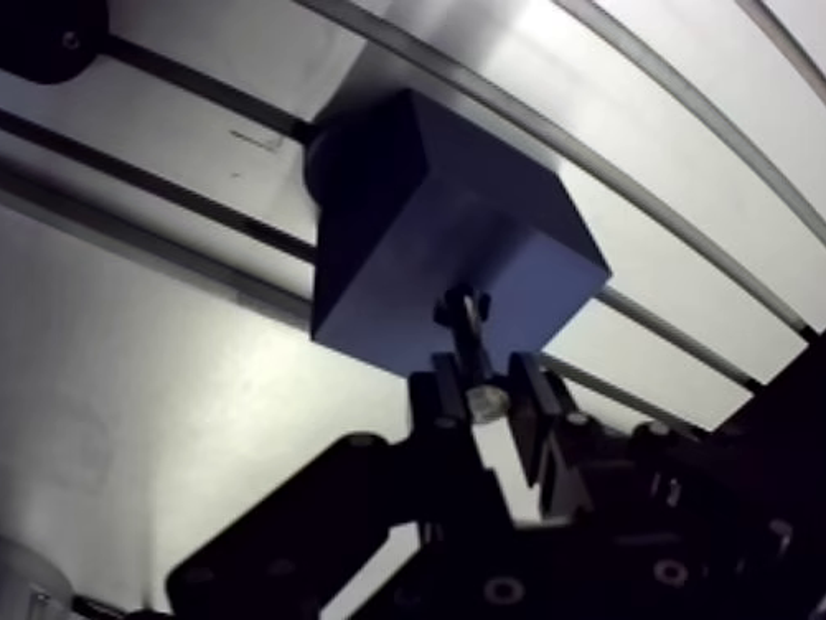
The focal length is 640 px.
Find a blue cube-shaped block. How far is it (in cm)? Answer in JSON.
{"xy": [449, 213], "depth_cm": 18.3}
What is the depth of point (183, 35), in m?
0.209
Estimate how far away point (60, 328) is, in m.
0.284
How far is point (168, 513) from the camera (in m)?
0.387
